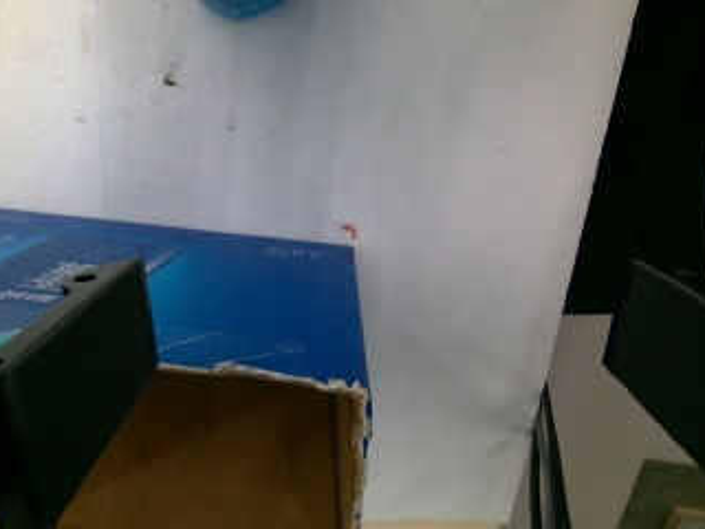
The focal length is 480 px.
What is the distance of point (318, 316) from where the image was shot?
0.187 metres

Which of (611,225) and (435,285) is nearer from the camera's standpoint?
(435,285)

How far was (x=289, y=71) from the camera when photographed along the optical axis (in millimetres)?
270

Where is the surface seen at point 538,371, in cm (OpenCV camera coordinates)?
(12.7, 7.3, 33.0)

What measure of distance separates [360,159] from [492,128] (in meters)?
0.080

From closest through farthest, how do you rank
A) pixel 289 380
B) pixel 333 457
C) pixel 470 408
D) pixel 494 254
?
pixel 289 380 → pixel 333 457 → pixel 494 254 → pixel 470 408

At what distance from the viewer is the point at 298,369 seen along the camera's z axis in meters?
0.145

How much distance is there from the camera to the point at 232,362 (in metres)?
0.144

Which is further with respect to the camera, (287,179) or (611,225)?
(611,225)

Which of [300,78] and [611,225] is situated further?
[611,225]

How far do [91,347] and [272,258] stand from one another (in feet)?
0.587

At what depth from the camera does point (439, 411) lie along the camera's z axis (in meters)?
0.336

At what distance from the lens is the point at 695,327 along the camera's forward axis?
8.0cm

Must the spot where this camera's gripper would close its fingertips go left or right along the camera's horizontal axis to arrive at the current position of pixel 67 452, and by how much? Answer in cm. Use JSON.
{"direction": "left", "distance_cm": 4.7}

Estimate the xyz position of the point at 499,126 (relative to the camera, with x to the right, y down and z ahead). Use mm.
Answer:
(86, -81, 283)

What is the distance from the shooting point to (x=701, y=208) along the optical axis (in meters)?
0.387

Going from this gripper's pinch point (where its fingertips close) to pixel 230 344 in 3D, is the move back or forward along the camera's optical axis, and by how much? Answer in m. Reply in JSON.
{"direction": "forward", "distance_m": 0.041}

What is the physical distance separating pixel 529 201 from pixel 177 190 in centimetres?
21.5

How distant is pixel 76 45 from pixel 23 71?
0.035m

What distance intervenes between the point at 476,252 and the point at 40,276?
0.235 metres

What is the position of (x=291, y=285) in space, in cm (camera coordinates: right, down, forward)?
(-2.8, 0.9, 21.6)

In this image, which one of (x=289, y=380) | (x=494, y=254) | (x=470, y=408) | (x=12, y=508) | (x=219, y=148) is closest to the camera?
(x=12, y=508)

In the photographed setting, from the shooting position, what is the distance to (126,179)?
28.3 cm

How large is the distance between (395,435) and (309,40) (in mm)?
263

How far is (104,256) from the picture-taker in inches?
8.70

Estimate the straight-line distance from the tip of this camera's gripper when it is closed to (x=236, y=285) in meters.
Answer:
0.109

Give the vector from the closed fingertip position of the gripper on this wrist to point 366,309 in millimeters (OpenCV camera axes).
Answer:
(3, 22, 198)
